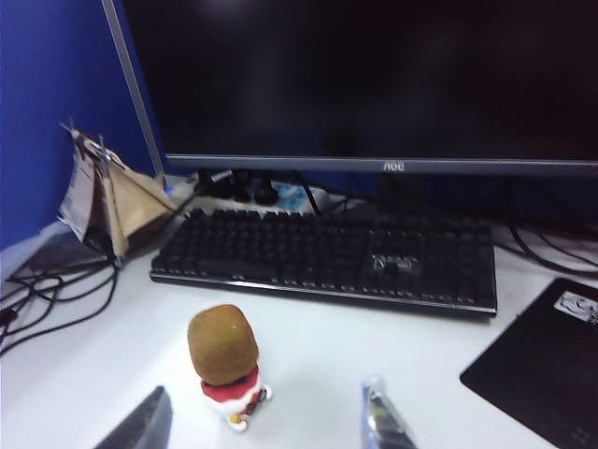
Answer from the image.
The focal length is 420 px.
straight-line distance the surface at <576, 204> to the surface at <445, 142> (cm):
25.0
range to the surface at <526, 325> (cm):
45.1
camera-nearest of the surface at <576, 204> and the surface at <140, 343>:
surface at <140, 343>
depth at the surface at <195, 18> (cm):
47.0
